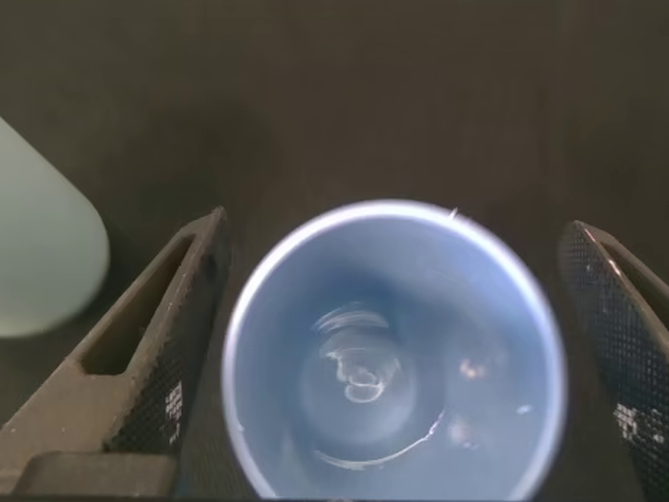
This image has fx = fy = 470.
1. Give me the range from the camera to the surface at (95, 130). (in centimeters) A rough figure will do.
24 centimeters
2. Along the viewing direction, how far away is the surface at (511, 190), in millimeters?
238 millimeters
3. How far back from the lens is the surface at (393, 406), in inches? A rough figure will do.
7 inches
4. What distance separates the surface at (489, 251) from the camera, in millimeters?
115 millimeters
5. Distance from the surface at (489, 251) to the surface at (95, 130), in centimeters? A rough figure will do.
21 centimeters
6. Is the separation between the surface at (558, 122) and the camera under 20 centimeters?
No
